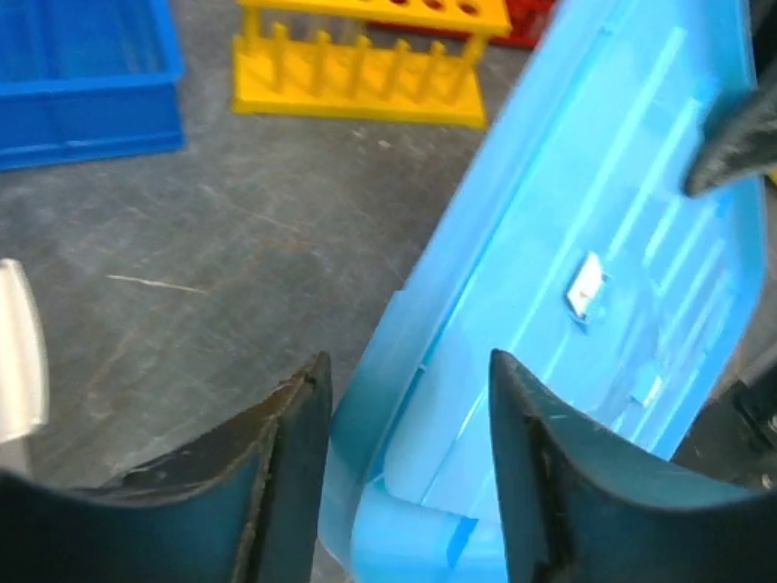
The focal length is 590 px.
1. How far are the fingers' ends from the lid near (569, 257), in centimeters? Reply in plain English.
The lid near (569, 257) sits 9.5 cm from the gripper's fingertips.
